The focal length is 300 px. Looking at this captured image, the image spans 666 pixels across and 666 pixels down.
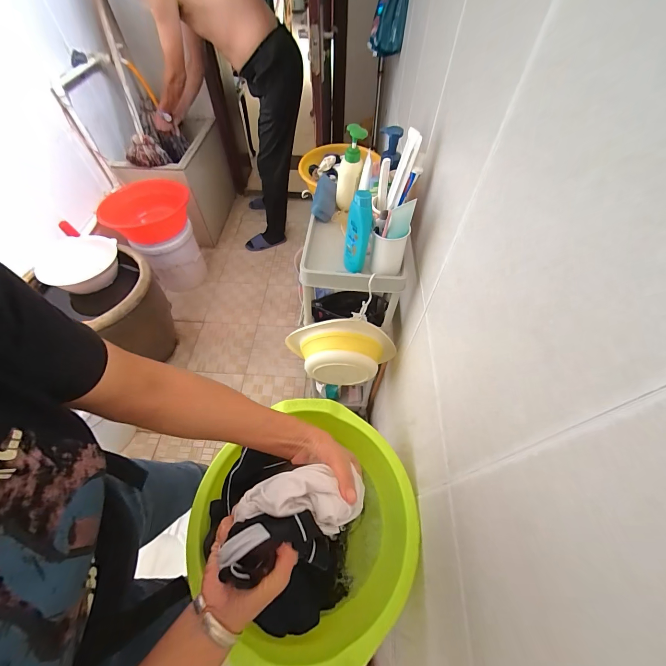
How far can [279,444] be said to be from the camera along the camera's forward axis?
0.447 metres

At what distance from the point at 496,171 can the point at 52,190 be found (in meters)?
1.708

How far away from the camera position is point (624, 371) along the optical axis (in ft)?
0.530

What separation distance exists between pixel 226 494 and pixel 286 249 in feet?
5.691

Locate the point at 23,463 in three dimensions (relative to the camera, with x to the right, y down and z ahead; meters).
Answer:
(-0.211, 0.089, 0.202)

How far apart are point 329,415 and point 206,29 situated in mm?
1477

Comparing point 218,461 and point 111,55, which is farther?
point 111,55

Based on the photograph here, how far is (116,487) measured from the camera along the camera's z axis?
427 mm

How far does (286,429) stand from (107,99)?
5.891 ft

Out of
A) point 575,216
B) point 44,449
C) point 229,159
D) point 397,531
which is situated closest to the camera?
point 575,216

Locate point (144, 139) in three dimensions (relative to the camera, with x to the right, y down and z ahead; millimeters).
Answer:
(-897, -920, 1414)

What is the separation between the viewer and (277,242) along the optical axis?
2150 millimetres

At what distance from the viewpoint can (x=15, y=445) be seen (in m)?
0.202

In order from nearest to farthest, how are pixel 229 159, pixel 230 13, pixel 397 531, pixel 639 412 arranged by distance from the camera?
pixel 639 412 → pixel 397 531 → pixel 230 13 → pixel 229 159

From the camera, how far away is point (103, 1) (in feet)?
4.043

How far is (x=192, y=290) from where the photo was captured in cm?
197.9

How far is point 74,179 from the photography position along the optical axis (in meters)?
1.304

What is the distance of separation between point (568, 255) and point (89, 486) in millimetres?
419

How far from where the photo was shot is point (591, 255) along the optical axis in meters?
0.187

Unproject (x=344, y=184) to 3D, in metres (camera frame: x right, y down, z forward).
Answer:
(0.027, -0.350, 0.698)

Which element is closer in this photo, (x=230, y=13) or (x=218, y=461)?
(x=218, y=461)

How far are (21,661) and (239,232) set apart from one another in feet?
7.397

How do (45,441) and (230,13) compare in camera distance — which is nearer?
(45,441)
